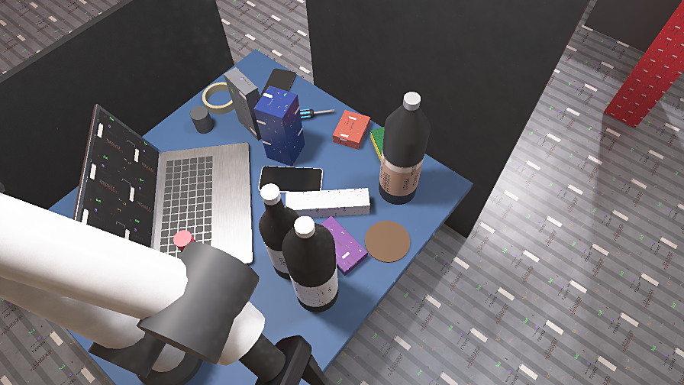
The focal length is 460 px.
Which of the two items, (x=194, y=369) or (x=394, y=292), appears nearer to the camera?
(x=194, y=369)

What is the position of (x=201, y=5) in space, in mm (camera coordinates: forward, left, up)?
(1286, 394, 525)

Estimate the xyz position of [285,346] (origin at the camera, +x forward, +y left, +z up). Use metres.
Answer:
(0.610, 0.076, -0.205)

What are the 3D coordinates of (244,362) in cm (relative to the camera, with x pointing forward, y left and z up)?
(55.5, 11.8, -20.6)

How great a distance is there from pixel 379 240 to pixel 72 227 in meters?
0.654

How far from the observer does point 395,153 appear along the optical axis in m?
0.895

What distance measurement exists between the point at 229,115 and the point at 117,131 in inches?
11.43

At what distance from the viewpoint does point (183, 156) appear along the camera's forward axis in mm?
1125

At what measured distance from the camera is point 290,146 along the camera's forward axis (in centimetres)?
106.1

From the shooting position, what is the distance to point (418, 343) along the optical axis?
156.7 centimetres

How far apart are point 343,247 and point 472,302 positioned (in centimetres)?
84.7

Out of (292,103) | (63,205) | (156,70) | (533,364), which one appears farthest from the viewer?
(533,364)

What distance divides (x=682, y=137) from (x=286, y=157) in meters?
1.850

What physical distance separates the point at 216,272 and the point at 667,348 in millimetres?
1671

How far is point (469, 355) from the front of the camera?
1544 mm

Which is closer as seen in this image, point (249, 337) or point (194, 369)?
point (249, 337)

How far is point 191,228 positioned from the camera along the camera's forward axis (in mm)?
1023

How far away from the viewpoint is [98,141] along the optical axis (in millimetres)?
941

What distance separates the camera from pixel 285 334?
2.998 ft

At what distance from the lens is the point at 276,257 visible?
874 mm

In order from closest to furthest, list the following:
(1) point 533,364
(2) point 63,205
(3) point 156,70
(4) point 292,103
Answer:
(4) point 292,103
(2) point 63,205
(3) point 156,70
(1) point 533,364

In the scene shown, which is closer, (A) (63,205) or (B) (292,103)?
(B) (292,103)

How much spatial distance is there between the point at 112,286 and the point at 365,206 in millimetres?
623
